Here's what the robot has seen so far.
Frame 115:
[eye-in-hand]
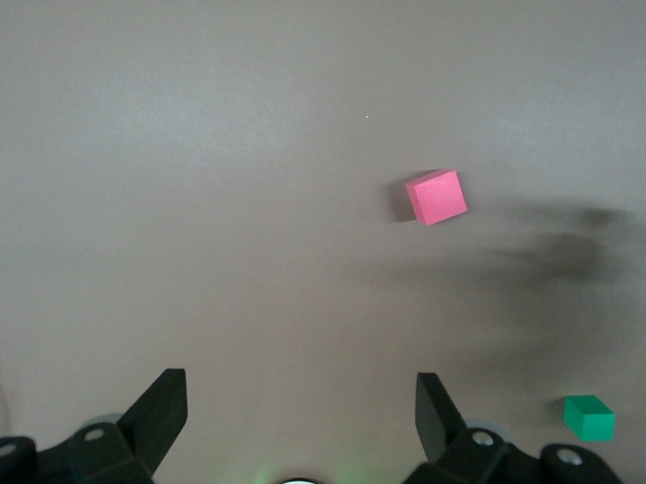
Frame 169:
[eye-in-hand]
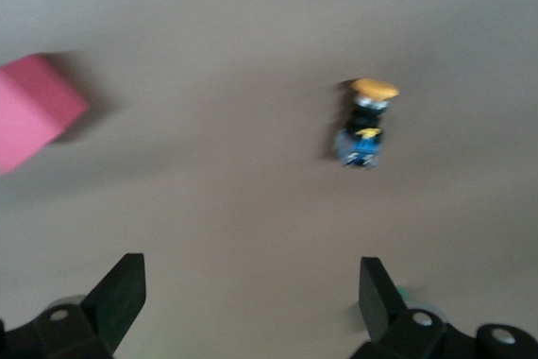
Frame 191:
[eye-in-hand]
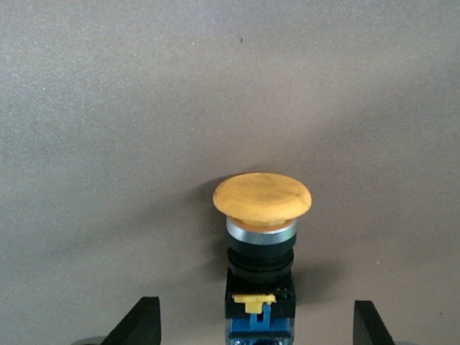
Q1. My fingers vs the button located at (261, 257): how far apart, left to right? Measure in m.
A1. 0.003 meters right.

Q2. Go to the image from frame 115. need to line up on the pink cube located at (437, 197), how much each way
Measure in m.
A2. Jog 0.161 meters right and 0.097 meters up.

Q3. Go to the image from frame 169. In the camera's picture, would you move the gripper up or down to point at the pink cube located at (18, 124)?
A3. Up, in its own frame.

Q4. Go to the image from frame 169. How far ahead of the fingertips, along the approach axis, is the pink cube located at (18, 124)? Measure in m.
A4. That'd be 0.104 meters.

